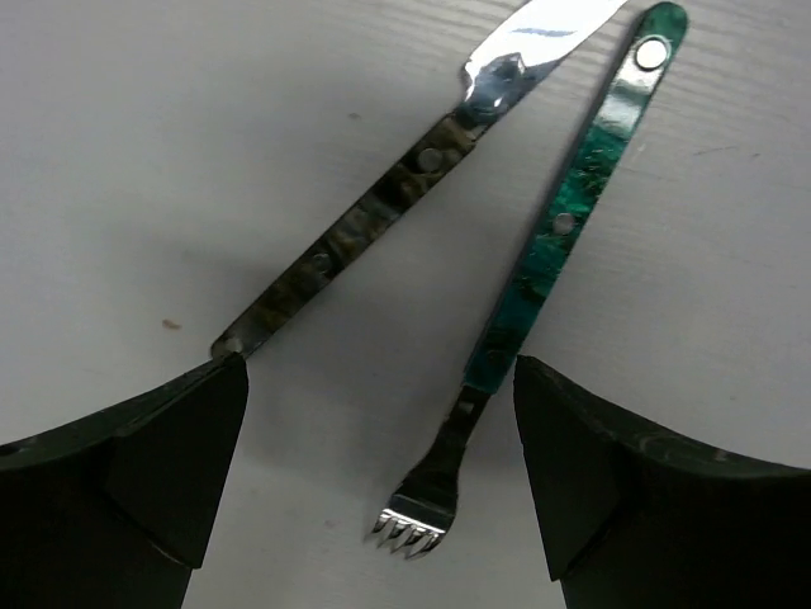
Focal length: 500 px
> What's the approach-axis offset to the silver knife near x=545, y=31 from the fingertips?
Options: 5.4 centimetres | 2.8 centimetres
5.4 centimetres
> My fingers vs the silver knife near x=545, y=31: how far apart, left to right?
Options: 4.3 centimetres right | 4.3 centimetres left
4.3 centimetres right
